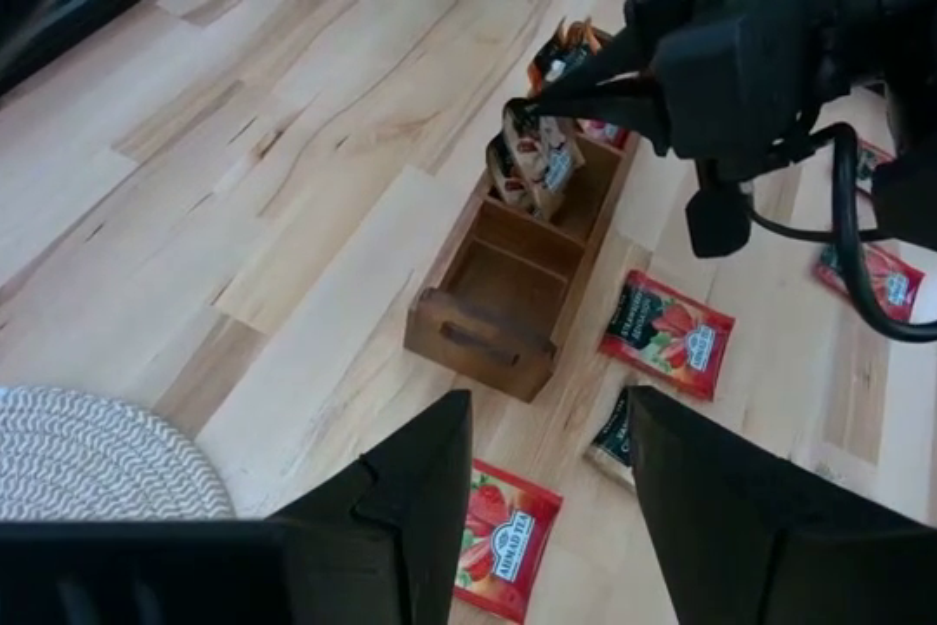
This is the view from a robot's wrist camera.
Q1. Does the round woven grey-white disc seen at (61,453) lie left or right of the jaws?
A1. Left

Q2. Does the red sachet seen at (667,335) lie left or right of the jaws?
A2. Right

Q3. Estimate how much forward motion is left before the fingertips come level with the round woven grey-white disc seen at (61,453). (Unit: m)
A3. 0.120 m

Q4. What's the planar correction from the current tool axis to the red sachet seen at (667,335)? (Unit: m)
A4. 0.091 m to the right and 0.074 m down

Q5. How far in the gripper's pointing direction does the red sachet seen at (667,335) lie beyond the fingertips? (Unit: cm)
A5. 22.9 cm

